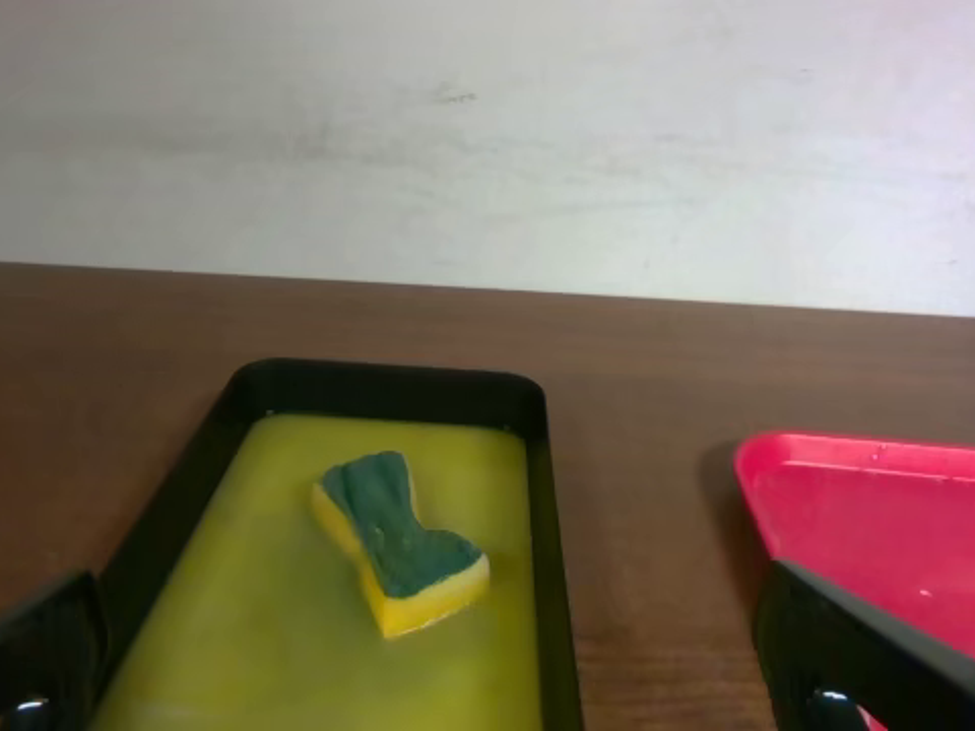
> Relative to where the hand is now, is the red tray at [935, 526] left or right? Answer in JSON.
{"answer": "right"}
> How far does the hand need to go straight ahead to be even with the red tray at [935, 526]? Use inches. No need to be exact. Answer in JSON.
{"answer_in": 8}
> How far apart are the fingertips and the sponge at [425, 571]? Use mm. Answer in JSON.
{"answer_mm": 197}
